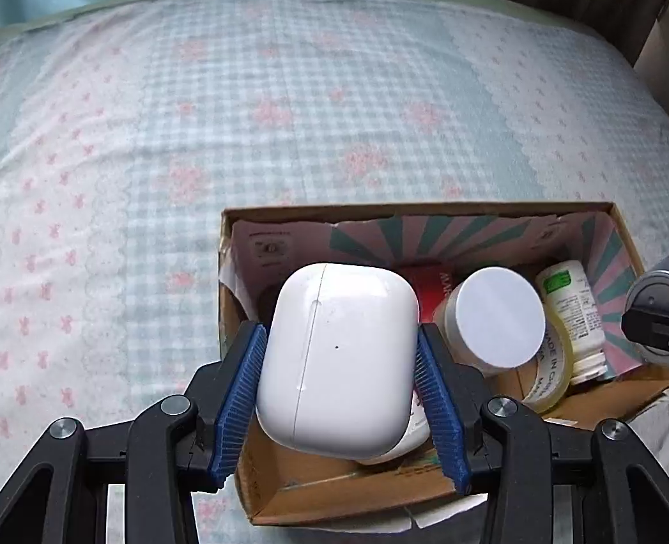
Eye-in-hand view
Which is nearest the camera out of the white earbud case near (x=336, y=360) and the open cardboard box near (x=301, y=494)? Answer: The white earbud case.
What is the distance between the camera and the tape roll near (x=548, y=379)? Use cm. Don't use digits. Answer: Twenty-seven centimetres.
Pick the nearer of the spot at (x=317, y=88) and the spot at (x=199, y=351). Answer: The spot at (x=199, y=351).
Is the spot at (x=199, y=475) or is the spot at (x=545, y=236) the farther one from the camera? Answer: The spot at (x=545, y=236).
In this picture, how far from the camera is the spot at (x=445, y=108)? Use cm. Don't use digits. Answer: Forty centimetres.
Guess how far the spot at (x=195, y=207) is from the lens. Use cm. Don't use digits. Answer: Thirty-one centimetres.
What depth does the camera see the spot at (x=374, y=484) at? Use cm. Don't use digits. Answer: Twenty centimetres.
